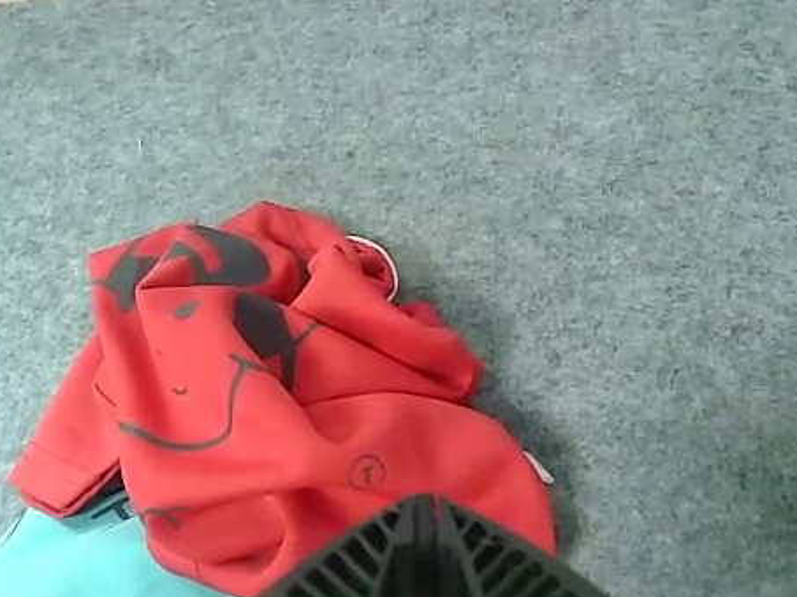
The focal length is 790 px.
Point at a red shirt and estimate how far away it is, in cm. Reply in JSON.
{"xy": [268, 402], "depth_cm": 22.9}
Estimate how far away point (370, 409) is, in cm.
24.8
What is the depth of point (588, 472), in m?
0.301
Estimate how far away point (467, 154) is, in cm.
36.6
